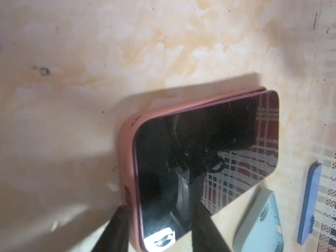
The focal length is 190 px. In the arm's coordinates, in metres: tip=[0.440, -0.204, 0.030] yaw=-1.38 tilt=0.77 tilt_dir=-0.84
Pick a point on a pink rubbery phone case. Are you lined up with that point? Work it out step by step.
Pink rubbery phone case: pixel (128, 145)
Going straight down, the gripper lands at: (152, 214)
Error right in the image ~ -0.012 m
Error up in the image ~ 0.035 m
Image right, in the arm's axes = (cos(yaw), sin(yaw)) = (cos(-1.38), sin(-1.38)) = (0.190, -0.982)
Image up, in the arm's axes = (-sin(yaw), cos(yaw)) = (0.982, 0.190)
Move = error right * image right + error up * image up = -0.012 * (0.190, -0.982) + 0.035 * (0.982, 0.190) = (0.032, 0.018) m
New position = tip + move = (0.440, -0.204) + (0.032, 0.018) = (0.472, -0.186) m
Distance to move = sqrt(0.032**2 + 0.018**2) = 0.037 m
Lined up (within 0.02 m)? 0.037 >= 0.02, so no
